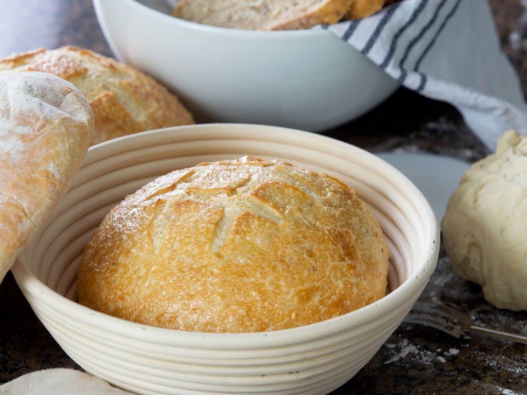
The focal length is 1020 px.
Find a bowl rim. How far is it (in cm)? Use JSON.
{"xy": [246, 338], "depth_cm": 50.8}
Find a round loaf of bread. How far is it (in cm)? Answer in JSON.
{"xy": [235, 250], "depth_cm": 56.2}
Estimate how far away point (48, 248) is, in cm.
62.6
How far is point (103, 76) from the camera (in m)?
0.755
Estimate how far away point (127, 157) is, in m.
0.681
